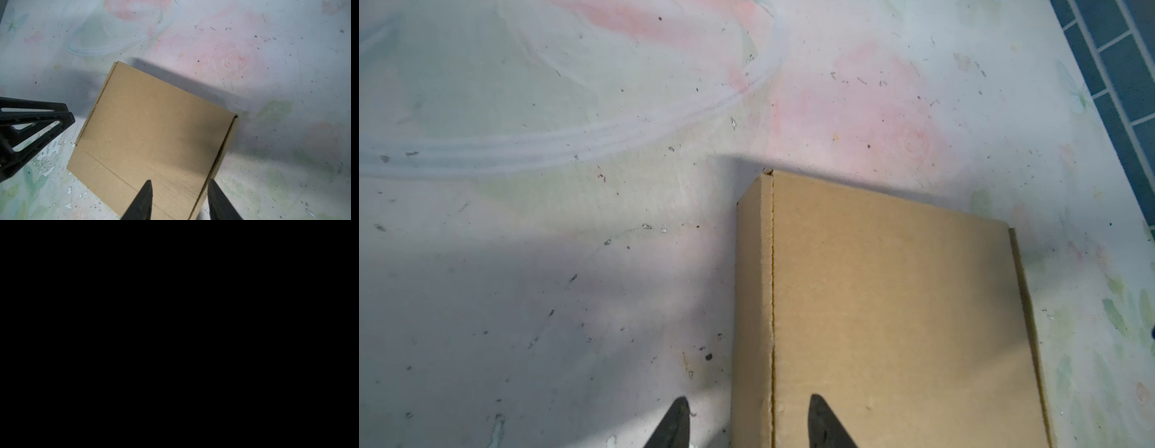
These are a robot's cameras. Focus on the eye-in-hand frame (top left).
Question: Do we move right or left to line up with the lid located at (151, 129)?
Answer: Left, no doubt.

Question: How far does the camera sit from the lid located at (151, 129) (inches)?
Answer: Approximately 6.6 inches.

